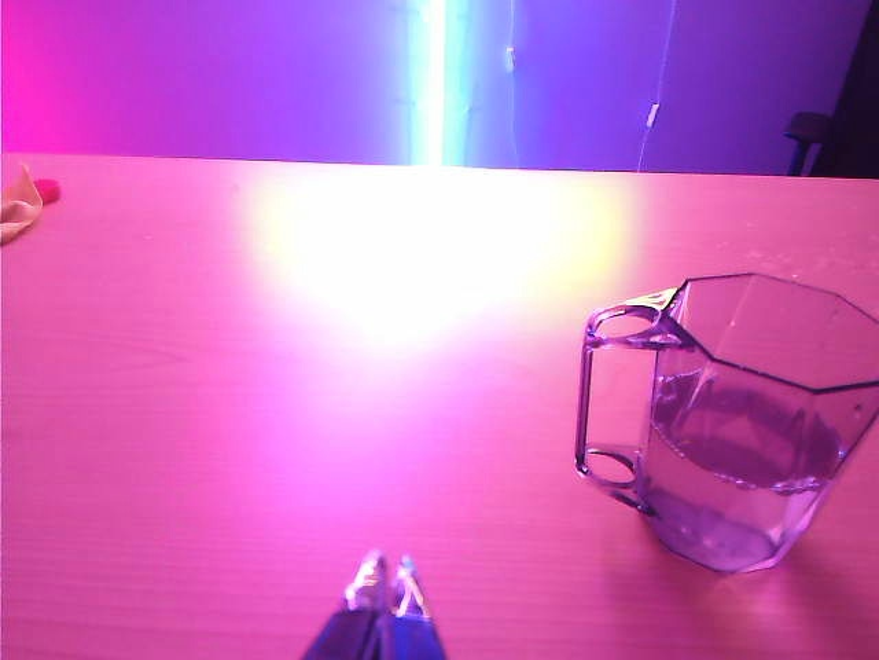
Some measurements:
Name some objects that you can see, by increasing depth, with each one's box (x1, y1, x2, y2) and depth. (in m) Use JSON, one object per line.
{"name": "clear plastic pitcher", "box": [575, 274, 879, 572], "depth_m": 0.204}
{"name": "orange cloth", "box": [0, 166, 44, 245], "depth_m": 0.565}
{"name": "red object", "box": [34, 179, 60, 205], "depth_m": 0.608}
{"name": "black chair", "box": [784, 111, 831, 176], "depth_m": 1.481}
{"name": "neon light tube", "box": [424, 0, 446, 165], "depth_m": 1.770}

